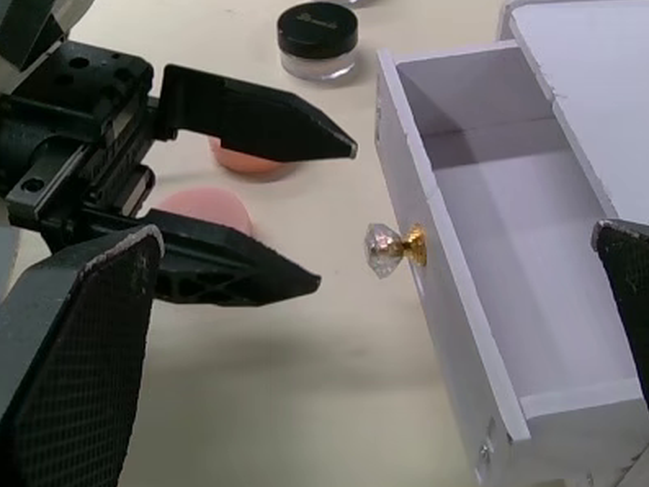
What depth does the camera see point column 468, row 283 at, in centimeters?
17 centimeters.

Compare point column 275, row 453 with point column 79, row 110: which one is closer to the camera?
Point column 79, row 110.

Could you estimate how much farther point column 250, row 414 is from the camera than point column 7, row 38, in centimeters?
11 centimeters.

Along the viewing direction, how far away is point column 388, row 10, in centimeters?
46 centimeters.

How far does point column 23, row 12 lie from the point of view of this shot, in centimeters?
15 centimeters.

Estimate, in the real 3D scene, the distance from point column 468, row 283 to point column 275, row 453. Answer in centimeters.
13 centimeters.

